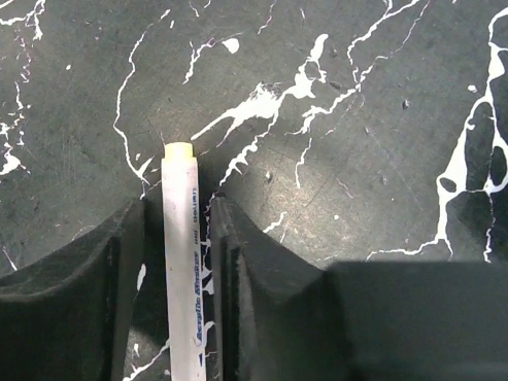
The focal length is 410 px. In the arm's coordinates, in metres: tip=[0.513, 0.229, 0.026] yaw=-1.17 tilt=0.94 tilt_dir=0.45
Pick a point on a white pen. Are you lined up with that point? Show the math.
White pen: at (182, 257)
Going straight down, the gripper lands at: (176, 204)
Offset right in the picture ≈ 0.003 m
Offset up in the picture ≈ -0.020 m
Picture right, in the arm's axes = (cos(yaw), sin(yaw)) = (cos(-1.17), sin(-1.17)) = (0.390, -0.921)
Picture up, in the arm's axes = (-sin(yaw), cos(yaw)) = (0.921, 0.390)
Move = offset right × picture right + offset up × picture up = 0.003 × (0.390, -0.921) + (-0.020) × (0.921, 0.390) = (-0.017, -0.011) m
Goal = tip + move = (0.513, 0.229) + (-0.017, -0.011) = (0.496, 0.218) m
Distance to move = √((-0.017)² + (-0.011)²) = 0.02025 m
Lined up (within 0.02 m)? 0.02025 ≥ 0.02, so no
